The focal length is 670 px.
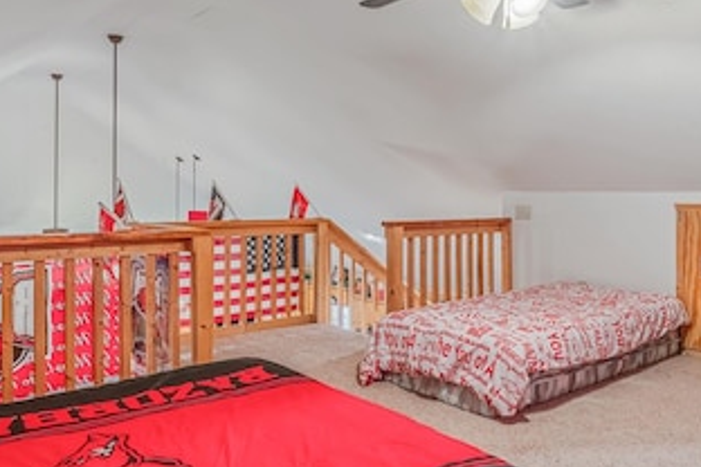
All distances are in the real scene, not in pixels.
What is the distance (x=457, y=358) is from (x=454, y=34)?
1.88 meters

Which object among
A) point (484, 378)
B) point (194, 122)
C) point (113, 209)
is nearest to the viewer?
point (484, 378)

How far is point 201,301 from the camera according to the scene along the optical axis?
3396mm

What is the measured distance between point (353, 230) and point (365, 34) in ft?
12.6

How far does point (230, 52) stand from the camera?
542 cm

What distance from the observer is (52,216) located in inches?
359

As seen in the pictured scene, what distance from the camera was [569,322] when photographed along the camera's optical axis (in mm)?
3782

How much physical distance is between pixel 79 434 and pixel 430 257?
378 cm

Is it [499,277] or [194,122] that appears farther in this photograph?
[194,122]

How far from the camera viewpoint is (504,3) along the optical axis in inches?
88.3

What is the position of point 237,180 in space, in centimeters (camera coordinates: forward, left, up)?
(850, 137, 67)

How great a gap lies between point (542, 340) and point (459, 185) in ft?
8.82

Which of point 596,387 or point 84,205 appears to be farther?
point 84,205

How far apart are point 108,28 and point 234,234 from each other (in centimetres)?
189

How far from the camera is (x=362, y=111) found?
533cm

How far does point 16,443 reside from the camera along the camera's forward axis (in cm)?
177

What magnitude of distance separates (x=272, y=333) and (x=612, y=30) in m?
3.41

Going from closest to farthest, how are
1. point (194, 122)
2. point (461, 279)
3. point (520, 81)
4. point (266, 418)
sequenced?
point (266, 418) → point (520, 81) → point (461, 279) → point (194, 122)

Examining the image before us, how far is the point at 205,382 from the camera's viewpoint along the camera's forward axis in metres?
2.21

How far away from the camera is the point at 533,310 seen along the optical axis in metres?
4.11

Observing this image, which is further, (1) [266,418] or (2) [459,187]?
(2) [459,187]

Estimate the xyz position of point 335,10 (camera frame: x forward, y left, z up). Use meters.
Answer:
(4.19, 0.08, 1.41)

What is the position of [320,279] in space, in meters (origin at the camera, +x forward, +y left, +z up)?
(5.76, 0.23, -0.38)
